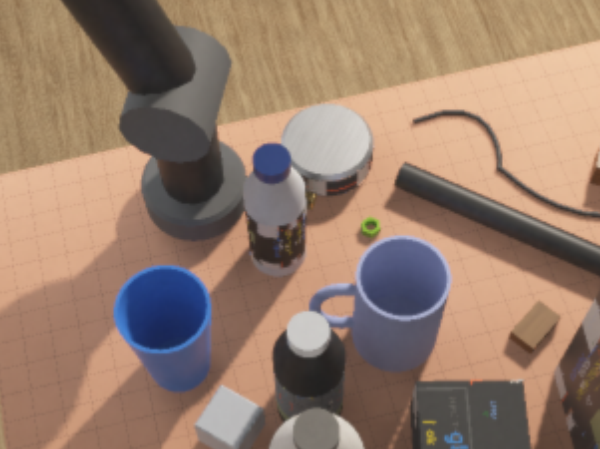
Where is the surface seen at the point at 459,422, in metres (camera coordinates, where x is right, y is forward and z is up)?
(0.121, 0.766, -0.150)

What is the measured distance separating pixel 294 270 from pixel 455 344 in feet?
0.509

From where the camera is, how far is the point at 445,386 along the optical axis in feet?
2.562

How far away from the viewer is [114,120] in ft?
6.820

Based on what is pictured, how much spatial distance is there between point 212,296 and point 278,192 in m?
0.144

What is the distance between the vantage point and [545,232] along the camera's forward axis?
2.909 feet

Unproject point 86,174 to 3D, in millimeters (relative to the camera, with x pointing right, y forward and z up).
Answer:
(-202, 954, 47)

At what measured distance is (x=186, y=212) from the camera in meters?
0.891

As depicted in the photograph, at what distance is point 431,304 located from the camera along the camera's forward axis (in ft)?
2.796

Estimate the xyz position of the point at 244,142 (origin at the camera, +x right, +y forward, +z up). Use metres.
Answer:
(-0.054, 0.969, 0.078)

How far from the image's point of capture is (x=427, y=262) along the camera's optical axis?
0.809m

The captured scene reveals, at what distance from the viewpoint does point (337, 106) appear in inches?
37.20

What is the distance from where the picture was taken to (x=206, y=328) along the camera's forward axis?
758 millimetres

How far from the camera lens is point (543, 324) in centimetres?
85.6
